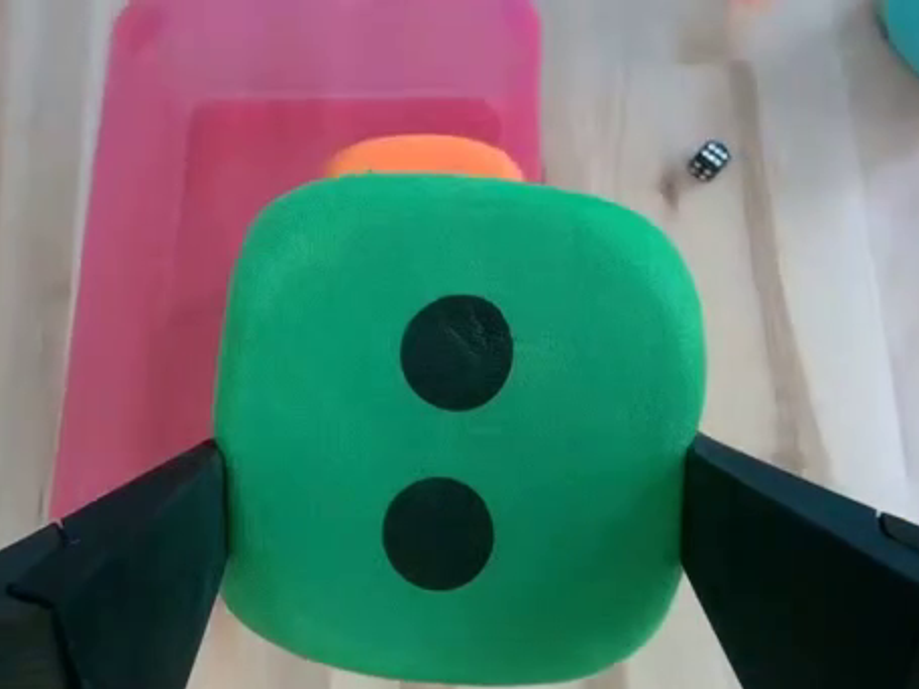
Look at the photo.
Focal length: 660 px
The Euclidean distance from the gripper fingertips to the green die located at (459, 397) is 1.7 centimetres.
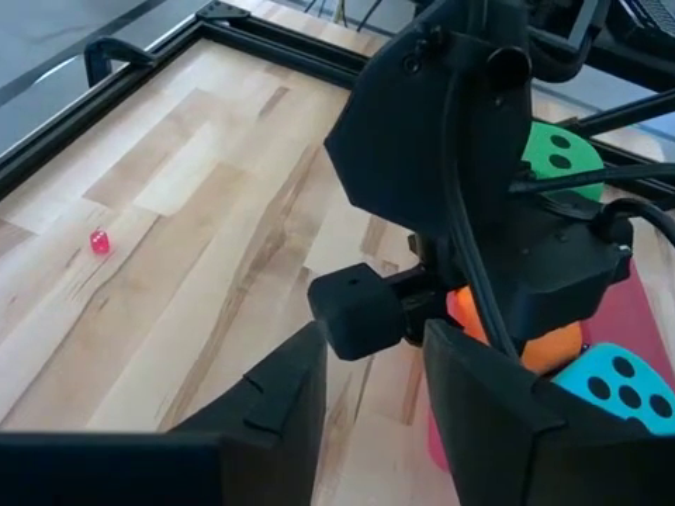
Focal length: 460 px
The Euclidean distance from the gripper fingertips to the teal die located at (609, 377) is 29.1 centimetres.
